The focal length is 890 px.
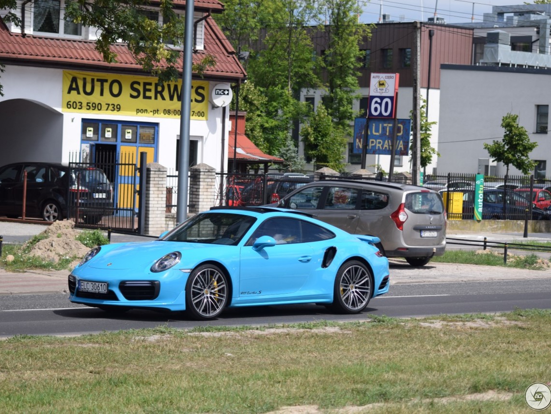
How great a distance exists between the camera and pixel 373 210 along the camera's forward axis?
1846 centimetres

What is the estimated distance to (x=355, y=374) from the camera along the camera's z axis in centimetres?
708

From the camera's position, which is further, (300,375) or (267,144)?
(267,144)

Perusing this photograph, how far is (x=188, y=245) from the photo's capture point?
35.5 ft

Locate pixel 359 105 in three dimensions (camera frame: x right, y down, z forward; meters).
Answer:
(6.97, -8.46, 73.67)

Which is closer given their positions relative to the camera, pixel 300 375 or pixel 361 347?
pixel 300 375

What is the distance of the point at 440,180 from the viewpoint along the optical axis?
40882 mm

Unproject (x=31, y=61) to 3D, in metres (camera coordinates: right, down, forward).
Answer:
(-7.89, -4.70, 28.75)

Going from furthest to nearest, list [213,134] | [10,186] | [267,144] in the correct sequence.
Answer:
[267,144] > [213,134] > [10,186]

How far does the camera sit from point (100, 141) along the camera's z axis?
30.7 metres

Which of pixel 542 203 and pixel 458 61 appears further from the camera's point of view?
pixel 458 61

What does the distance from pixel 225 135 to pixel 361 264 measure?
2154 cm

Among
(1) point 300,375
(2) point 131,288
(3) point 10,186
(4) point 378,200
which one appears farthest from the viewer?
(3) point 10,186

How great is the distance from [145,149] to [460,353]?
24234 mm

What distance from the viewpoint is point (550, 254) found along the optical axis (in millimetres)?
26981

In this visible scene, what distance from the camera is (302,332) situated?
9708 mm

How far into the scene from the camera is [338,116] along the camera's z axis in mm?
65388

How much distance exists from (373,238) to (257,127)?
48479mm

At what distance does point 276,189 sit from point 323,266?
16081 mm

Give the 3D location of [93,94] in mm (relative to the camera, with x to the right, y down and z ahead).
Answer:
(-6221, -3822, 30372)

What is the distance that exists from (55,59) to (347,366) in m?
23.7

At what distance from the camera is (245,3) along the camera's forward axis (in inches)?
2582

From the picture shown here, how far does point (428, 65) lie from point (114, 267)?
5957 cm
